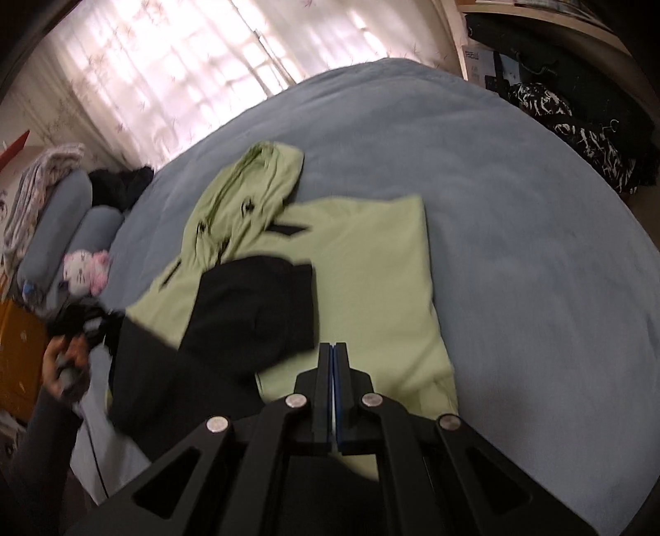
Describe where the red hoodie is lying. The hoodie is light green, not red; it's lying on the bed.
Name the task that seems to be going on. Folding a garment on a bed
Between the blue bed seen at [515, 215] and the spot at [171, 295], which is nearer the lens? the blue bed seen at [515, 215]
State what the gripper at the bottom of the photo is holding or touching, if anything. Nothing clearly visible; its jaws look closed over the clothing.
I'd like the distance from the camera to the spot at [434, 107]. Roughly is fine. ~0.40 meters
